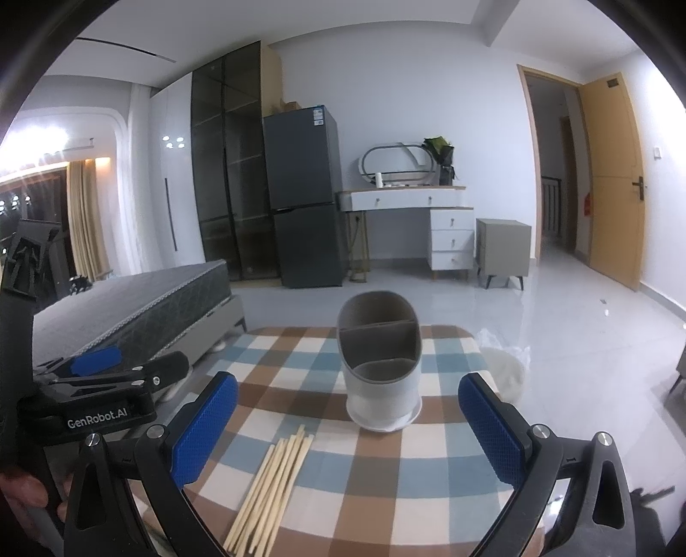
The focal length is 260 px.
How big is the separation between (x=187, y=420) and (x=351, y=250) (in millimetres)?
2310

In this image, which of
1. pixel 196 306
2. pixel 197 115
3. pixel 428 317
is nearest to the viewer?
pixel 196 306

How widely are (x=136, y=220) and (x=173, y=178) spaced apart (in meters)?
0.59

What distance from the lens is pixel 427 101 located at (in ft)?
5.86

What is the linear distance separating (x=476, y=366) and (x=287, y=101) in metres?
2.65

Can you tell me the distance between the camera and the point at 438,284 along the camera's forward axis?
1.92m

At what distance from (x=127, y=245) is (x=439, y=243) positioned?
310.1 cm

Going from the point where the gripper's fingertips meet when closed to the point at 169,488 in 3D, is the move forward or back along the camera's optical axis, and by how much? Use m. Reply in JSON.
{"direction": "back", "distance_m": 0.085}

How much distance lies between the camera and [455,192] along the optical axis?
5.581 ft

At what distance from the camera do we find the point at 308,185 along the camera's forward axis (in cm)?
176.5

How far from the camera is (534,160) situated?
70.34 inches

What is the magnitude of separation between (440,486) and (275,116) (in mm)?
2177

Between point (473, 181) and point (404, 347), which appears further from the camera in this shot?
point (473, 181)

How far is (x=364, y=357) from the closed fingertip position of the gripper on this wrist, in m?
0.24

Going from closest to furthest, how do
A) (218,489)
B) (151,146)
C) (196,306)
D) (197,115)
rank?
(218,489)
(196,306)
(197,115)
(151,146)

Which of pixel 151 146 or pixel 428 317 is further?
pixel 151 146

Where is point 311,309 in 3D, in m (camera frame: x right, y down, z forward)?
(-0.249, 0.078, 1.694)

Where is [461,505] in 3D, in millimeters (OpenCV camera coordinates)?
(130, 240, 216)

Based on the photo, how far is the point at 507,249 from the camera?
5.155ft

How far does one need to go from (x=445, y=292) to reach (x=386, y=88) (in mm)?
1854

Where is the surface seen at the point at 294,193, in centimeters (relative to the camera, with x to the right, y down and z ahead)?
(-40.0, -76.0, 179.7)

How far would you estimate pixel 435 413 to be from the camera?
36.9 cm

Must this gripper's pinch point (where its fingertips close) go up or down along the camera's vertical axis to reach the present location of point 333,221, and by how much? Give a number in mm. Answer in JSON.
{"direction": "up", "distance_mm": 588}

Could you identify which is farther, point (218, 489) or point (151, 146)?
point (151, 146)

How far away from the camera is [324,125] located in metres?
1.59

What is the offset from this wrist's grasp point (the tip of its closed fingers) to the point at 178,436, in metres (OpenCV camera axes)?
(-0.058, 0.010, -0.064)

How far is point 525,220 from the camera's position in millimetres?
2013
